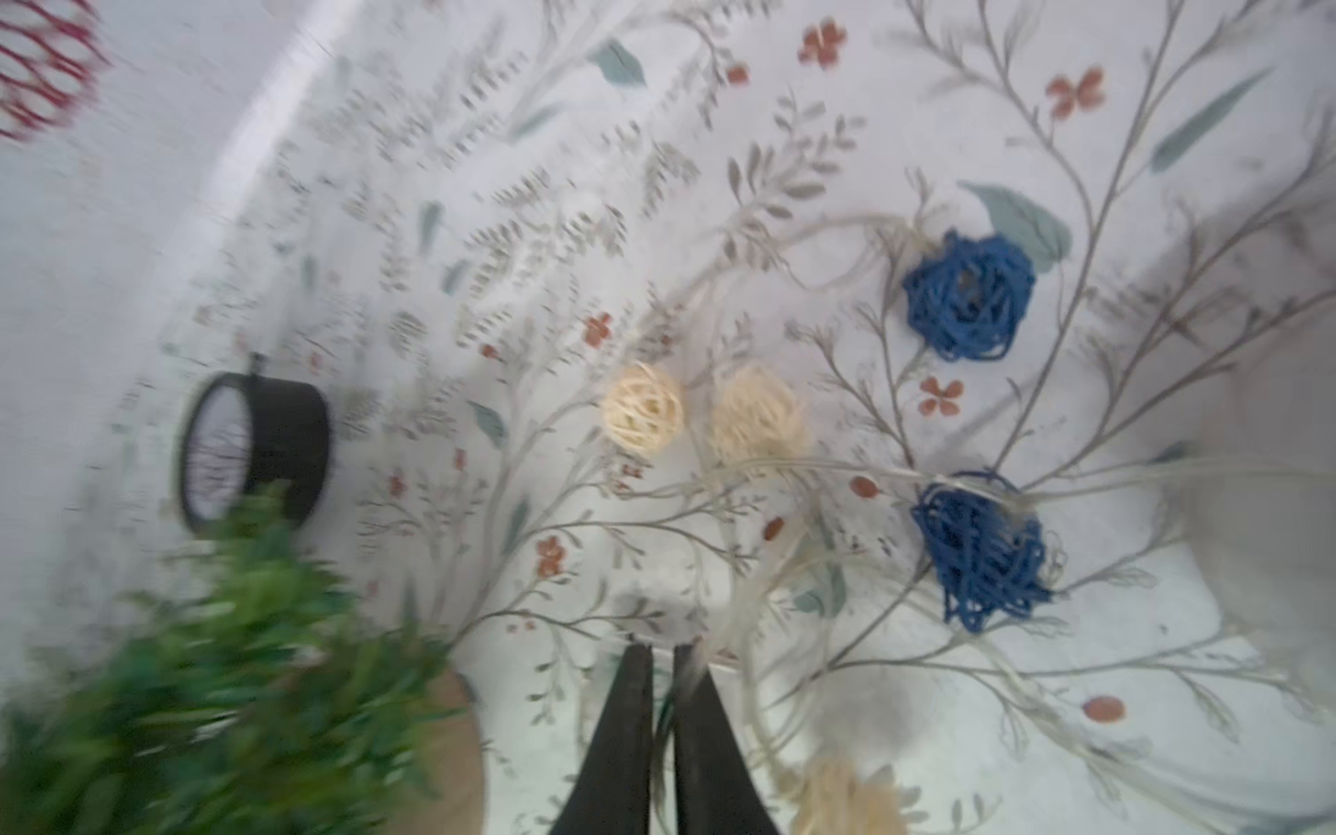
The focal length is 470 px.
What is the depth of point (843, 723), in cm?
14.0
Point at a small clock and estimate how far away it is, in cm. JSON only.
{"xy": [257, 424], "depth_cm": 24.7}
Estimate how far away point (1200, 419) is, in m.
0.11
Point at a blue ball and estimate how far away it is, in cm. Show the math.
Pixel: (967, 288)
Endpoints: (934, 258), (1014, 334)
Apparent size = √((1014 − 934)² + (334 − 258)²) = 110 px
Real size ≈ 2.8 cm
Distance = focal length × real size / apparent size = 470 × 2.8 / 110 = 12.0 cm
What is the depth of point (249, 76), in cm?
36.4
